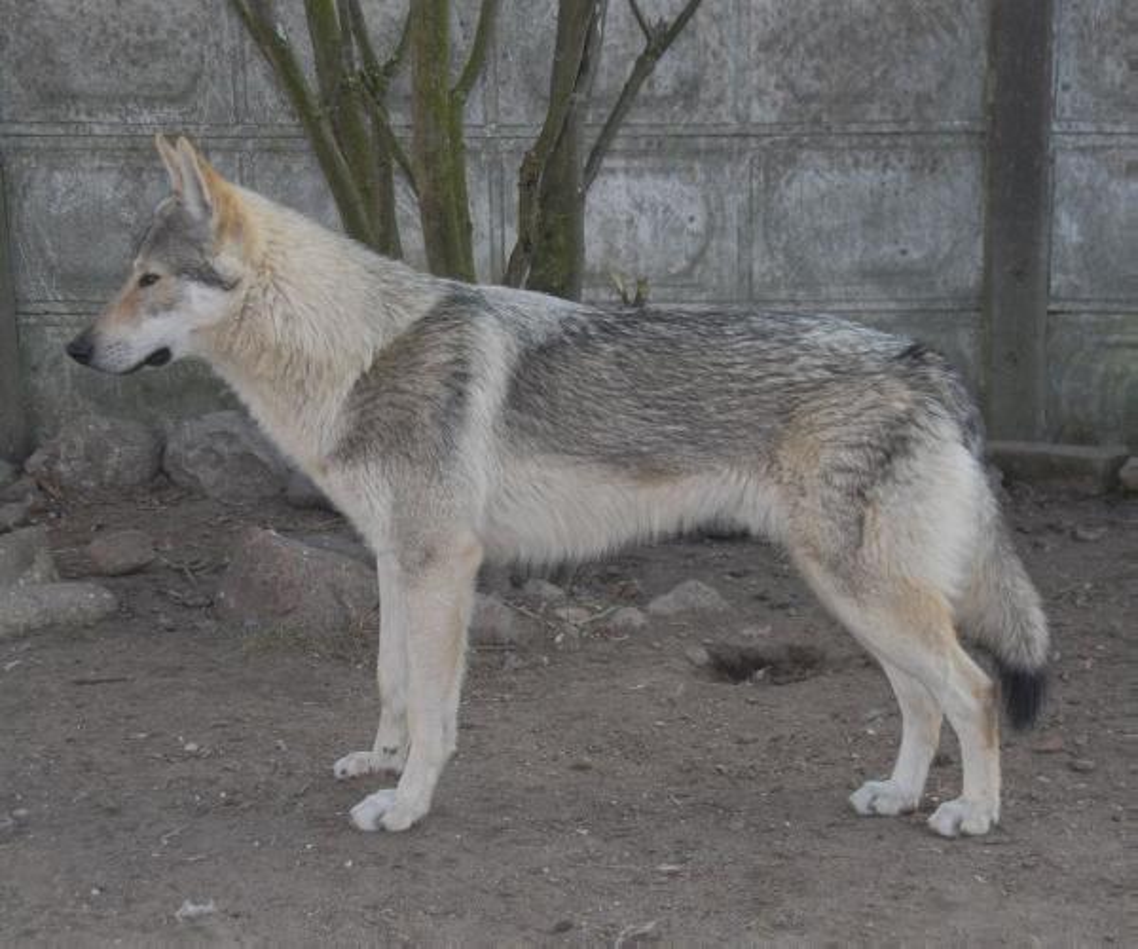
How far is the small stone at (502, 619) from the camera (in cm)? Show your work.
Opposite edges: (470, 628), (535, 628)
True size ≈ 26.5 cm
Size in the image = 535 − 470 = 65 px
Focal length ≈ 1450 px
Distance = focal length × true size ÷ size in the image = 1450 × 26.5 ÷ 65 = 591.2 cm
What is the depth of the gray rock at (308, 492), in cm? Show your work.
Opposite edges: (284, 497), (332, 505)
True size ≈ 24.8 cm
Size in the image = √((332 − 284)² + (505 − 497)²) = 49 px
Distance = focal length × true size ÷ size in the image = 1450 × 24.8 ÷ 49 = 733.9 cm
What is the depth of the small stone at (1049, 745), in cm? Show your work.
Opposite edges: (1032, 748), (1065, 743)
True size ≈ 11.3 cm
Size in the image = √((1065 − 1032)² + (748 − 743)²) = 33 px
Distance = focal length × true size ÷ size in the image = 1450 × 11.3 ÷ 33 = 496.5 cm
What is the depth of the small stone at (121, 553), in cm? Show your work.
Opposite edges: (88, 559), (155, 545)
True size ≈ 31.3 cm
Size in the image = √((155 − 88)² + (559 − 545)²) = 68 px
Distance = focal length × true size ÷ size in the image = 1450 × 31.3 ÷ 68 = 667.4 cm
